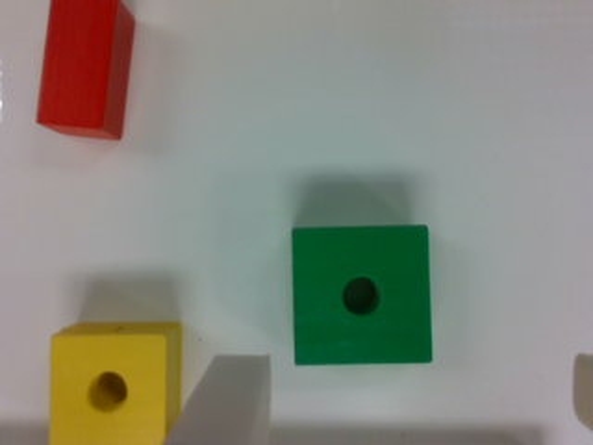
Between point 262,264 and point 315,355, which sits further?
point 262,264

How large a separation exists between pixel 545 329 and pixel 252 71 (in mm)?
188

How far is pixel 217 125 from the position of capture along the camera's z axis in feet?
0.91

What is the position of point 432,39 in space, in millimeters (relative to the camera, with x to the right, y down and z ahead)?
(65, -88, 277)

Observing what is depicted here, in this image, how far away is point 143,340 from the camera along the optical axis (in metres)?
0.24

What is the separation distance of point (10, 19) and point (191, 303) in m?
0.16

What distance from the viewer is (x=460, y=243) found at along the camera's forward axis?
0.28 m

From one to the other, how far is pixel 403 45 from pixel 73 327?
0.671 feet

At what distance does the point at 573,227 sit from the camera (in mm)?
276

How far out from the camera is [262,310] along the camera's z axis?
0.28 m

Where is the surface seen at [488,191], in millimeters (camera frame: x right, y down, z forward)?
(92, -14, 276)

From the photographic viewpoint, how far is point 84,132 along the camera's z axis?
0.859ft

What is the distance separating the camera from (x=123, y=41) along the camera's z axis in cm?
26.4

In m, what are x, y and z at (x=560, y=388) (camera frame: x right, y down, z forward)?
(0.126, 0.080, 0.275)

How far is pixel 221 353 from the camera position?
27.4 cm

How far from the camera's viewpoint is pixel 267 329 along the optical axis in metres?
0.28

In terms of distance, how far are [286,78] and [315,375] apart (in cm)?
14.4

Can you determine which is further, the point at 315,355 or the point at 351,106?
the point at 351,106

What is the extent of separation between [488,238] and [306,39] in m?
0.13

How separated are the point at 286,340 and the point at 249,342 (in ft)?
0.06
